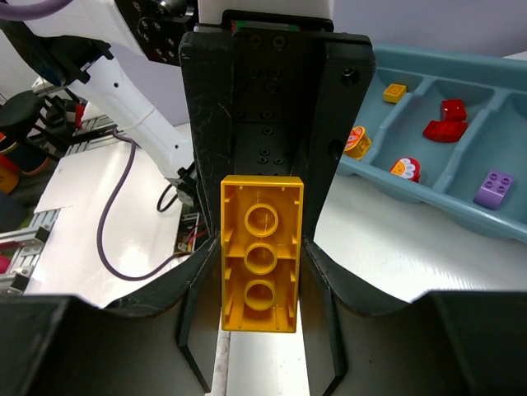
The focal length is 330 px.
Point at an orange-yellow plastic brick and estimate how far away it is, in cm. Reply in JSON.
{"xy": [394, 88], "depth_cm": 64.5}
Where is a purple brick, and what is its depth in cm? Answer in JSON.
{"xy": [496, 185], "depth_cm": 46.7}
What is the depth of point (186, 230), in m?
0.644
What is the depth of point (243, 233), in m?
0.131
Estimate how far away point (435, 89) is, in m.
0.594
